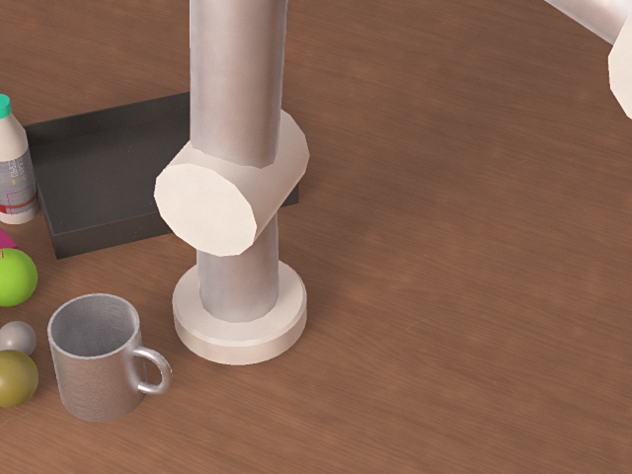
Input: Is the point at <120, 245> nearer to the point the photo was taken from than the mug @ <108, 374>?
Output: no
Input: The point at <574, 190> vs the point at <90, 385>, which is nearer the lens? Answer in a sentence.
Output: Of the two, the point at <574, 190> and the point at <90, 385>, the one nearest the camera is the point at <90, 385>.
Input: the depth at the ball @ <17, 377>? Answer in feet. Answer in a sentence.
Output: The estimated depth of the ball @ <17, 377> from the camera is 3.8 feet.
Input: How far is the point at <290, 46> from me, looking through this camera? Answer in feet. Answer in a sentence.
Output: In this image, the depth of the point at <290, 46> is roughly 5.5 feet.
